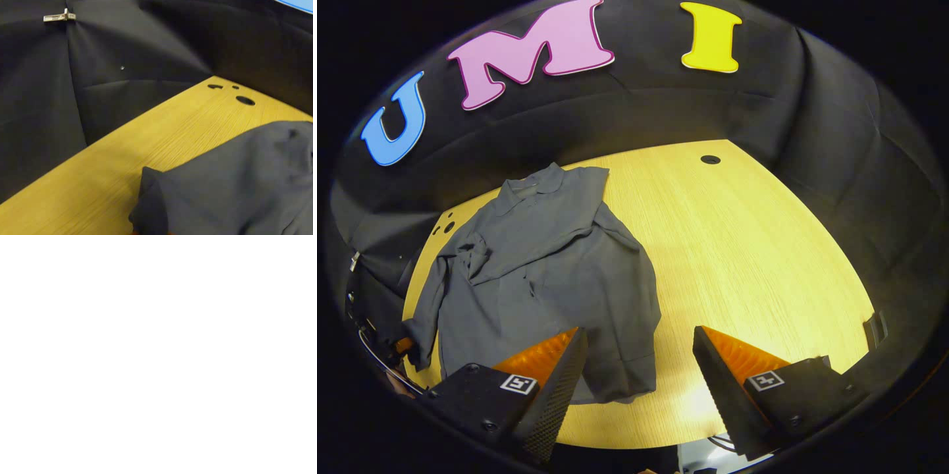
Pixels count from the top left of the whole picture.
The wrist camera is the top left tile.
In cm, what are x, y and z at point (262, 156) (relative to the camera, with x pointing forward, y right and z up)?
(22.7, 15.0, -5.5)

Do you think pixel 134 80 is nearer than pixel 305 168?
No

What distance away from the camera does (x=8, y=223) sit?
12.1 cm

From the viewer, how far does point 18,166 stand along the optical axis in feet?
1.523

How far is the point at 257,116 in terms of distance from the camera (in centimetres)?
38.6

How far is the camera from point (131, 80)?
612 millimetres

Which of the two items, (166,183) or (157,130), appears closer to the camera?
(166,183)

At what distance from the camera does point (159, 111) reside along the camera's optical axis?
0.353 metres

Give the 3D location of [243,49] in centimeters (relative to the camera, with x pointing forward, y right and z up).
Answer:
(47.4, 25.0, 23.6)

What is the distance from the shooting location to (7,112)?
416 millimetres

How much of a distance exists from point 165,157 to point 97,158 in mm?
91

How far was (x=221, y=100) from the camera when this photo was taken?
43.7 cm

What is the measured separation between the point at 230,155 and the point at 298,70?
1.292 ft

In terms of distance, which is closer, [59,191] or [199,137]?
[59,191]

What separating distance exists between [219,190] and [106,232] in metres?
0.131

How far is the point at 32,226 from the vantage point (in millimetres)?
126

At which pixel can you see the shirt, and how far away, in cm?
(275, 211), 14.6 cm
